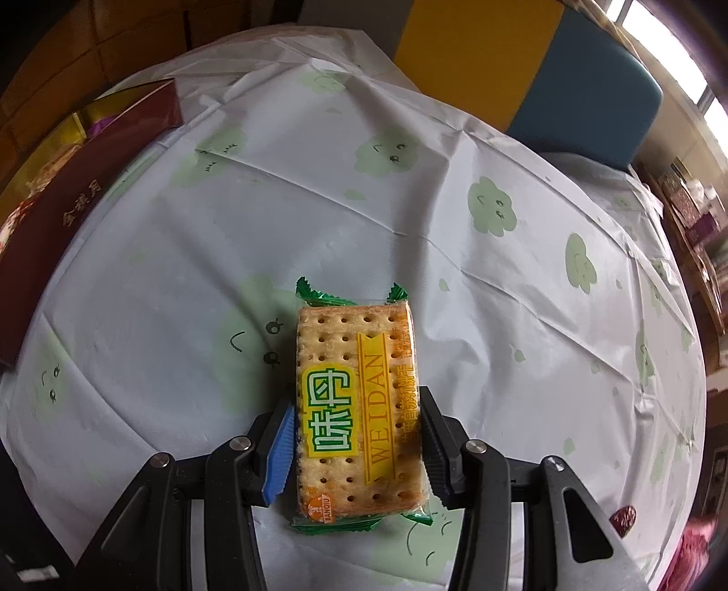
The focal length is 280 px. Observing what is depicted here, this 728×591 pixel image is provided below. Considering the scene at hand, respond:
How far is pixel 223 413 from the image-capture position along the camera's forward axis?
0.153 meters

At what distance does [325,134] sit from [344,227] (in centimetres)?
14.0

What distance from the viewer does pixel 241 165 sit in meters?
0.232

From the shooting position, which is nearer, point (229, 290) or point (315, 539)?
point (315, 539)

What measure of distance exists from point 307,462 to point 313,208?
0.667ft

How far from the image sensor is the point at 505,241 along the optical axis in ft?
0.827

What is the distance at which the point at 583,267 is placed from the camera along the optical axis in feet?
0.851

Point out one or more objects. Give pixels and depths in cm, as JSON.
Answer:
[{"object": "green-edged cracker packet", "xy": [355, 387], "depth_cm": 11.6}, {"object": "creased white tablecloth", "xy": [410, 191], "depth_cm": 25.3}]

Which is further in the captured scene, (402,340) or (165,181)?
(165,181)

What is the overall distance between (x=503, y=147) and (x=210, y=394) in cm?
46.3

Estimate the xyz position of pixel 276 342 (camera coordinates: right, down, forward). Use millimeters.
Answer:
(-52, 17, 178)

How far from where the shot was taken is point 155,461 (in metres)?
0.064

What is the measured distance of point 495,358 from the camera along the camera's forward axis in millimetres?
204

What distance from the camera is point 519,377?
20.1 cm

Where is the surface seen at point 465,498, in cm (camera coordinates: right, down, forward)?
(3.3, 5.5, 6.6)

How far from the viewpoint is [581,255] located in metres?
0.265

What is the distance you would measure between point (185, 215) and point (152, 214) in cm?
3.8

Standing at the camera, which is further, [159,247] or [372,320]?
[159,247]
